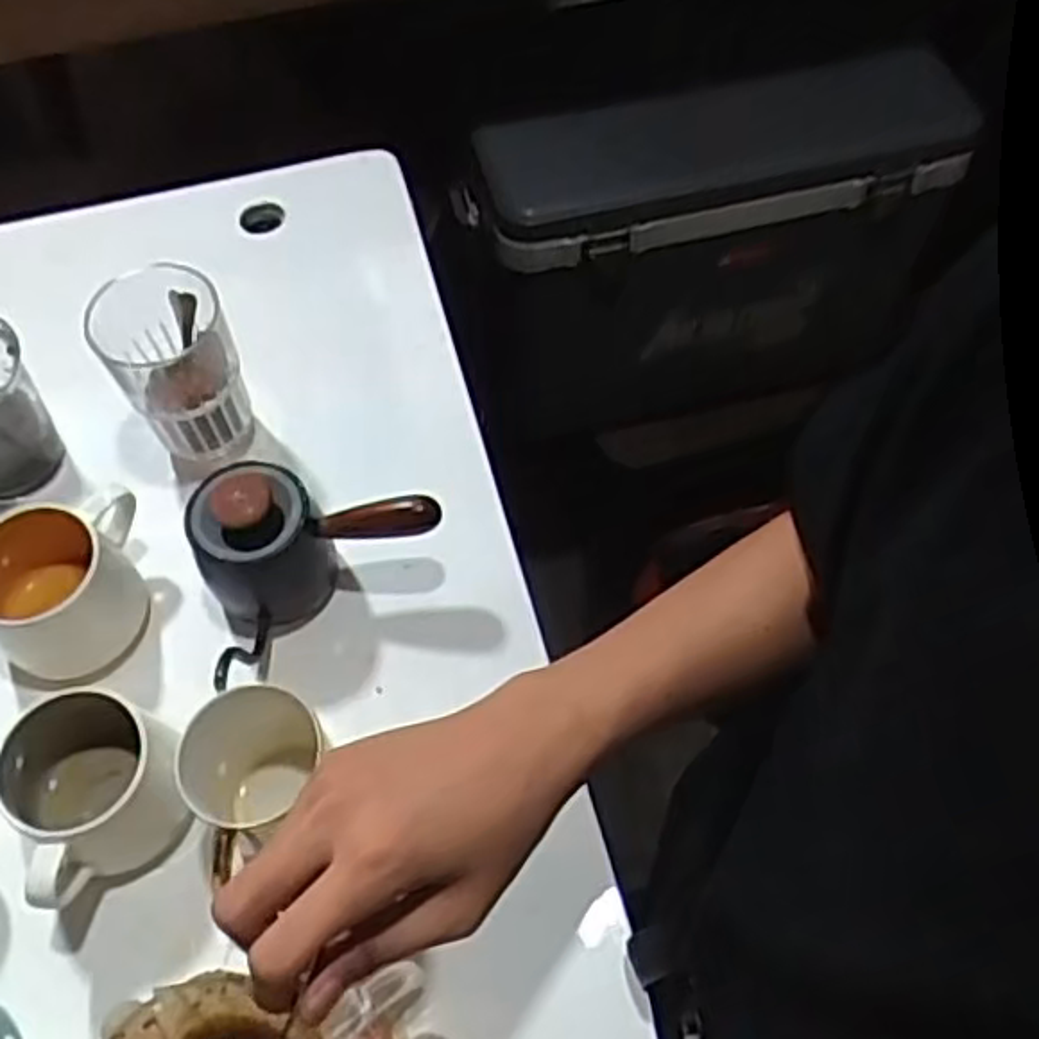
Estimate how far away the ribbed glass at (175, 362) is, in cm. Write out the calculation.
Edges: (139, 268), (207, 468)
Physical size ≈ 13.3 cm
Apparent size = √((207 − 139)² + (468 − 268)²) = 211 px
Focal length ≈ 1030 px
Depth = focal length × physical size ÷ apparent size = 1030 × 13.3 ÷ 211 = 64.9 cm
